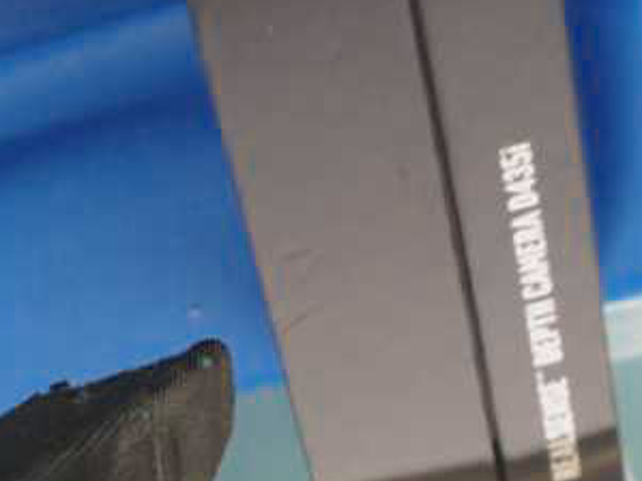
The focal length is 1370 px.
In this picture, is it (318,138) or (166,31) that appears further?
(166,31)

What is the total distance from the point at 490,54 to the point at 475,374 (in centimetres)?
5.3

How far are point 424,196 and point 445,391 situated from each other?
0.034 m

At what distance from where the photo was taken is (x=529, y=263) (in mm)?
214

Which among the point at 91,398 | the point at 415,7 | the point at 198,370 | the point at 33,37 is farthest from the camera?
the point at 33,37

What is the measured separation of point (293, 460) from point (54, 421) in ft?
0.587

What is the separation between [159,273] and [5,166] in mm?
40

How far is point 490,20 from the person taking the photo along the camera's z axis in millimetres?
199

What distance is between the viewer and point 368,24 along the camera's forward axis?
198mm

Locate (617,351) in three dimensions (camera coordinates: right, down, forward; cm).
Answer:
(6.8, 2.5, 31.4)

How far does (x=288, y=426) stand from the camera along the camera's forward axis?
0.318 m

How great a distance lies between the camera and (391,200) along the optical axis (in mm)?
209

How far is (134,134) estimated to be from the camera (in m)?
0.305

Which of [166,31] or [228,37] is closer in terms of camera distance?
[228,37]

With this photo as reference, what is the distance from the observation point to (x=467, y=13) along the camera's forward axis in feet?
0.651

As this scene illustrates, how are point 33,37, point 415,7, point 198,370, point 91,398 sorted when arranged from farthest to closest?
point 33,37, point 415,7, point 198,370, point 91,398

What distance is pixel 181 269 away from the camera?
0.315m

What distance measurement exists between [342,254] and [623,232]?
0.383 ft

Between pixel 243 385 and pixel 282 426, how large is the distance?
0.015m

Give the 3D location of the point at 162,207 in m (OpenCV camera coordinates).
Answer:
(-0.034, -0.007, 0.310)

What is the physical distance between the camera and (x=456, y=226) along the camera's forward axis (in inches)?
8.34

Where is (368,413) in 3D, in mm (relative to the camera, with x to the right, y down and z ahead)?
(8, 28, 224)

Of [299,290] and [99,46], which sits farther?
[99,46]
